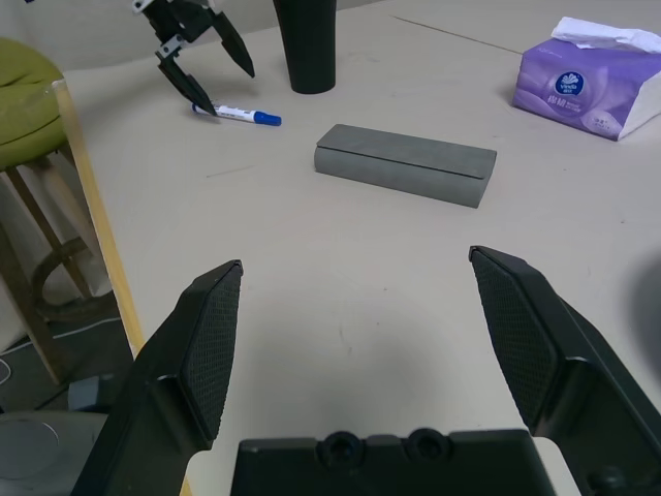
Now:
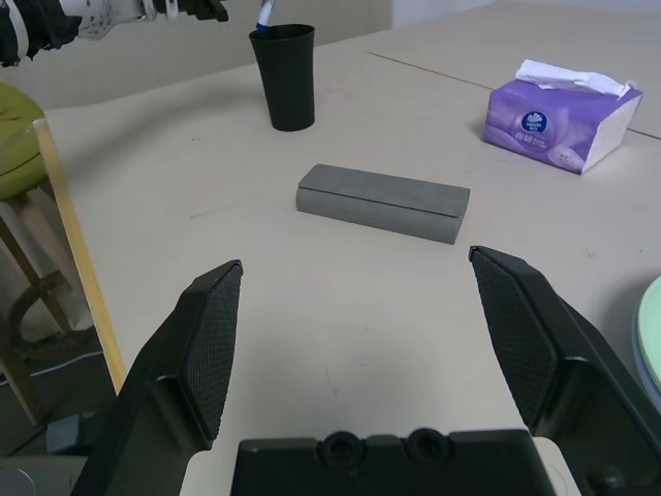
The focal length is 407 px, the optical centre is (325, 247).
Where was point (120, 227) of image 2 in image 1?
[136, 185]
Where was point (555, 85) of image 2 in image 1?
[594, 44]
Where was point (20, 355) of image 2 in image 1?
[43, 317]
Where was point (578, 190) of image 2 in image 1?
[613, 157]
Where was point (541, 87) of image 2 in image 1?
[579, 46]
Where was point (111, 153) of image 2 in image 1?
[128, 113]
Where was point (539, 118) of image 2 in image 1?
[575, 79]
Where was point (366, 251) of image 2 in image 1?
[385, 213]
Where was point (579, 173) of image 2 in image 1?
[615, 139]
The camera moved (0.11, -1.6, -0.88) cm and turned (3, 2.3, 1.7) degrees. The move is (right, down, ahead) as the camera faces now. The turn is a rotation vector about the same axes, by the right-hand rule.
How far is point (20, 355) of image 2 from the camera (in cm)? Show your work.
Match in image 1: (43, 317)
Lens distortion: small
Without the rotation = (43, 317) rotated by (-3, -2.3, -1.7) degrees = (17, 351)
Shift in y = 351 - 355 = -4 px, too small to triangulate
Estimated depth ≈ 101.6 cm
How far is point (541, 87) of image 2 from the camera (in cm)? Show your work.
Match in image 1: (579, 46)
Lens distortion: small
Without the rotation = (579, 46) rotated by (-3, -2.3, -1.7) degrees = (546, 69)
Shift in y = 69 - 87 = -18 px
Pixels from centre = 69 - 247 = -178 px
Depth = (focal length × move down - pixels from centre × move ahead) / shift = (407 × (-1.6) - (-178) × (-0.88)) / (-18) = (-651.2 - 156.64) / (-18) = -807.84 / (-18) = 44.9 cm
